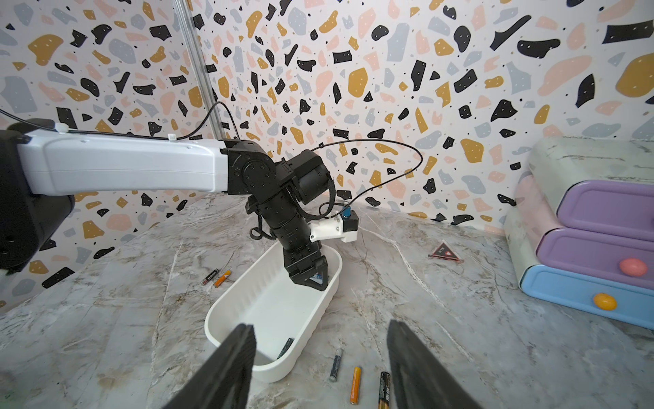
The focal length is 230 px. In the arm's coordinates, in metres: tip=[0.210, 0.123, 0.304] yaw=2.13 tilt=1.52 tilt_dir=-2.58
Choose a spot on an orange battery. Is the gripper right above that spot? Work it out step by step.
Orange battery: pixel (357, 369)
Going straight down, the gripper lands: below the image
Offset right in the image ≈ 0.027 m
Offset up in the image ≈ 0.127 m
Image right, in the arm's axes = (cos(yaw), sin(yaw)) = (cos(2.13), sin(2.13)) = (-0.531, 0.848)
Image up, in the arm's axes = (-sin(yaw), cos(yaw)) = (-0.848, -0.531)
Move = offset right · image right + offset up · image up = 0.027 · (-0.531, 0.848) + 0.127 · (-0.848, -0.531) = (-0.122, -0.045) m
New position = tip + move = (0.210, 0.123) + (-0.122, -0.045) = (0.088, 0.078) m
Length of the move = √((-0.122)² + (-0.045)²) = 0.130 m
Lined up (within 0.02 m)? 0.130 ≥ 0.02, so no
